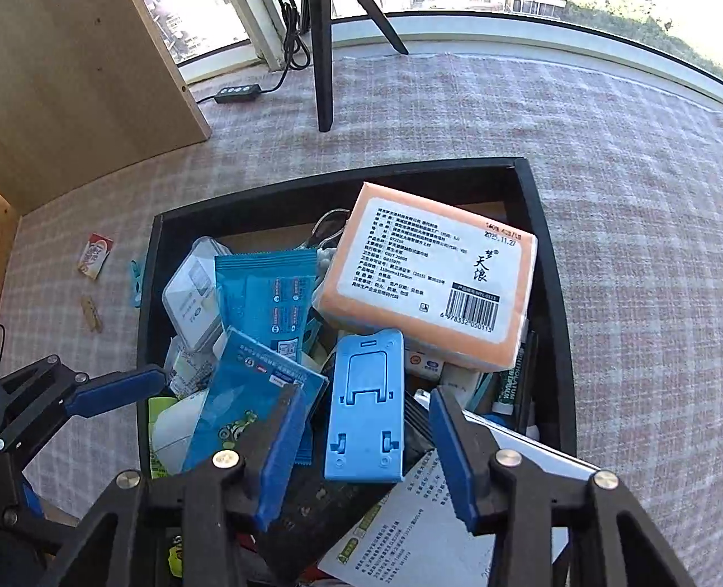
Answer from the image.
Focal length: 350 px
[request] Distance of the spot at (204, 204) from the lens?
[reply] roughly 0.24 m
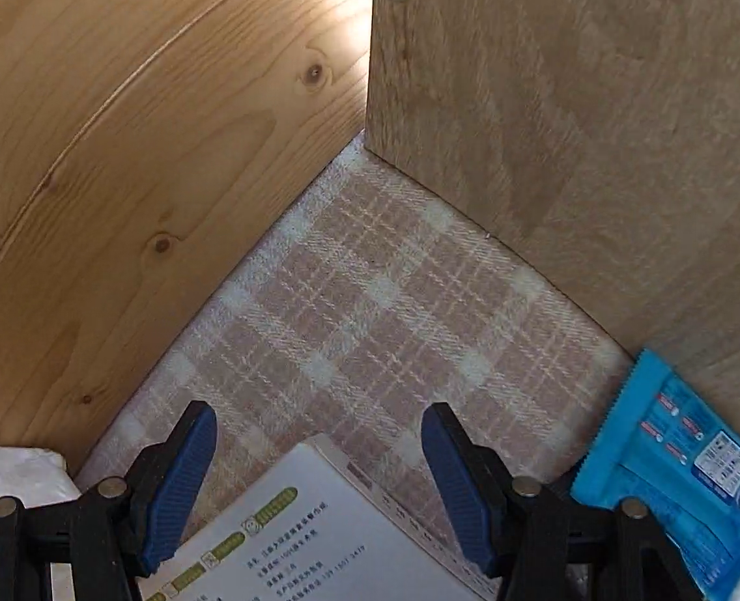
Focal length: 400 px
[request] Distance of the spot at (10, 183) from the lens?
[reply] roughly 0.07 m
